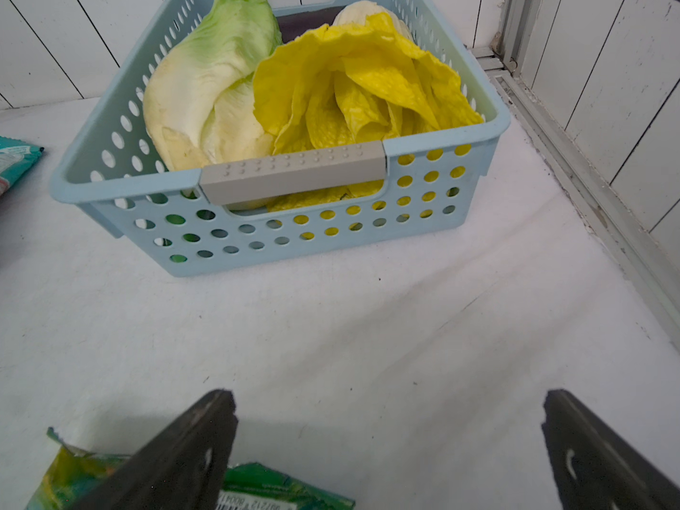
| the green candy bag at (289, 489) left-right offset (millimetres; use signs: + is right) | -42 |
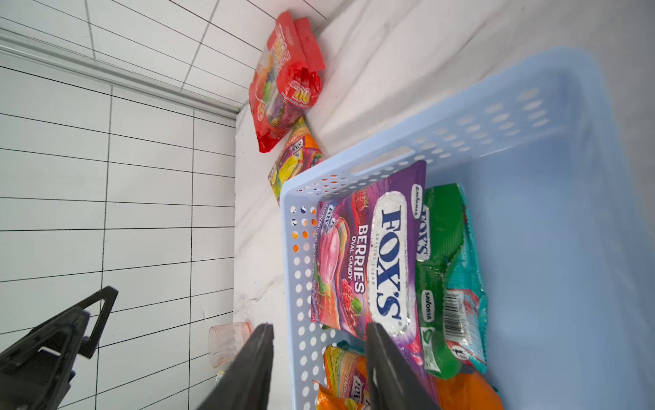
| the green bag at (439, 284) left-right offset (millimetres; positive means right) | +95 |
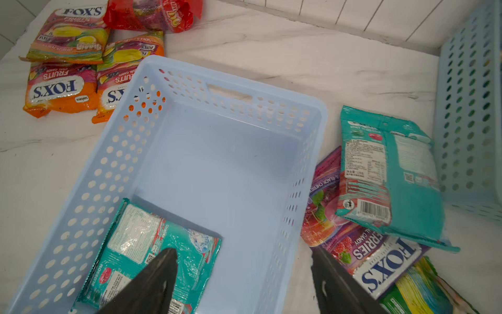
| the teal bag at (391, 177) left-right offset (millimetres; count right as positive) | +189 |
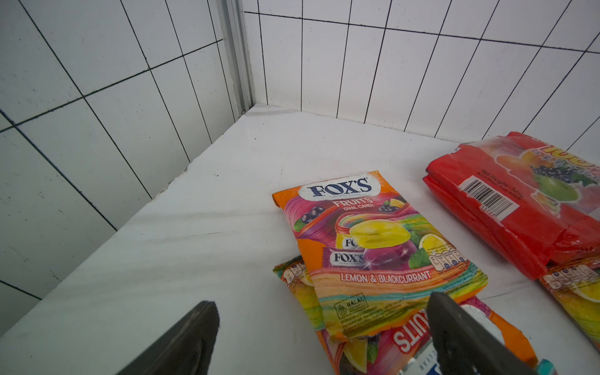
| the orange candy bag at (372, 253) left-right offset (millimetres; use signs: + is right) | +52 |
